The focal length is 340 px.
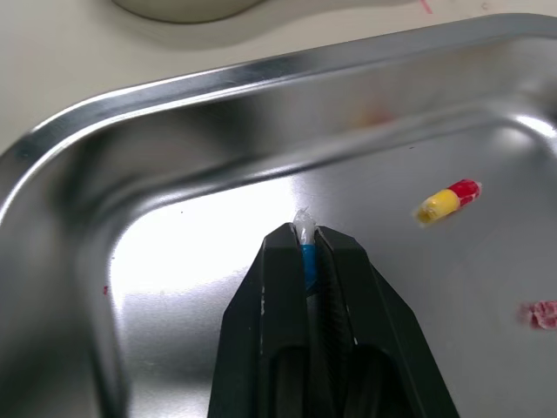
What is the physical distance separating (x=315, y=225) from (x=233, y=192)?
0.092ft

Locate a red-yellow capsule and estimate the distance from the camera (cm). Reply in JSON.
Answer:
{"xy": [448, 201], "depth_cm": 10.4}

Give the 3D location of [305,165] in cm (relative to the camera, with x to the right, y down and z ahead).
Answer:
(0.9, -1.5, 11.3)

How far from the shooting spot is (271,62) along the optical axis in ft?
0.31

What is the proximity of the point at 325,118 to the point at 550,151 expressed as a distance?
0.09 metres

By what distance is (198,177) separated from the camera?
4.20 inches

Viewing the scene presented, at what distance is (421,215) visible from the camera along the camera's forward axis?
0.357 ft

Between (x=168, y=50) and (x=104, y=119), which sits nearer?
(x=104, y=119)

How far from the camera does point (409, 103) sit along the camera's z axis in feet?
0.37

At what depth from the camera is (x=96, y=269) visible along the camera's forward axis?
94 millimetres

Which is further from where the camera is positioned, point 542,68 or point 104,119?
point 542,68

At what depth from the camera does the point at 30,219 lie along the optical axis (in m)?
0.08

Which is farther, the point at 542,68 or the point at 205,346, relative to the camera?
the point at 542,68

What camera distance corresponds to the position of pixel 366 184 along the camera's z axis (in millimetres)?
112

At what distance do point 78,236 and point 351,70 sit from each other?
8.9 cm

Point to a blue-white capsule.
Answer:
(304, 252)

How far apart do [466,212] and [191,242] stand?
0.290ft

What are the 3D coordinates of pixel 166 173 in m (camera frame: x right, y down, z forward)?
(-0.034, -0.011, 0.102)

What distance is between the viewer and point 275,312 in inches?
2.45
